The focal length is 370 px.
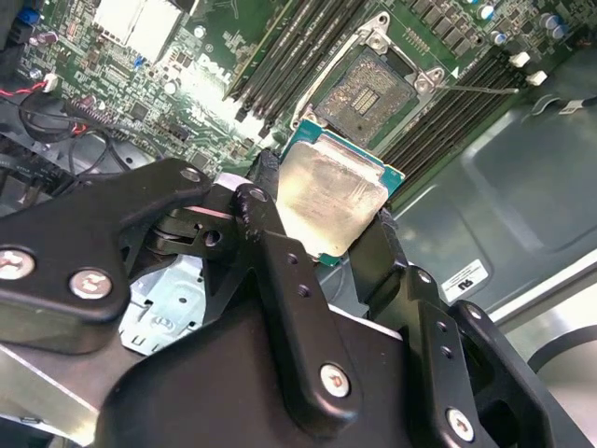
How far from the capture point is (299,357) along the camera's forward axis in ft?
0.208

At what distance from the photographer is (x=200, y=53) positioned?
0.260 m

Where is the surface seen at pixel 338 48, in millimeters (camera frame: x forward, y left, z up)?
(255, -29, 120)

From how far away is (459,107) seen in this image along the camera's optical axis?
27.6 cm

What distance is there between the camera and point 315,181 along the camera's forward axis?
0.145 m

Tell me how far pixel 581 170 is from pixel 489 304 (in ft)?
0.307

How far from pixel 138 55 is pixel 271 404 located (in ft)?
0.886

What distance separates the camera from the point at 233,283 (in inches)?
3.87

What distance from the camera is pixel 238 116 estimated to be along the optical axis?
28.3 cm

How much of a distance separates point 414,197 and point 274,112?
13.9 centimetres

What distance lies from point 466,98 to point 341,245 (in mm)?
187

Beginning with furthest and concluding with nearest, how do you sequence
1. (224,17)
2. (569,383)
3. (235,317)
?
1. (569,383)
2. (224,17)
3. (235,317)

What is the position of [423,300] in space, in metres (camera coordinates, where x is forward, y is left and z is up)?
(0.106, -0.036, -0.022)

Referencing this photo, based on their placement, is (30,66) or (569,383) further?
(569,383)

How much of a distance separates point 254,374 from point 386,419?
0.027 metres

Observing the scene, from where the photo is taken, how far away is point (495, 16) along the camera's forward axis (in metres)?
0.242

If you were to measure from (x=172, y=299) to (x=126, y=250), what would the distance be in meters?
0.216

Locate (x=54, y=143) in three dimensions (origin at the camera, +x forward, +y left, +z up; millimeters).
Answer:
(287, 190, 62)

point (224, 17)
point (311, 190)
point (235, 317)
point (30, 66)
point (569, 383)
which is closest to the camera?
point (235, 317)

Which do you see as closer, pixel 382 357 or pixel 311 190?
pixel 382 357

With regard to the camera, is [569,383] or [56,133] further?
[569,383]

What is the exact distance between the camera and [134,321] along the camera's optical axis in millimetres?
304

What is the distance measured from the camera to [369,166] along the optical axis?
0.485ft
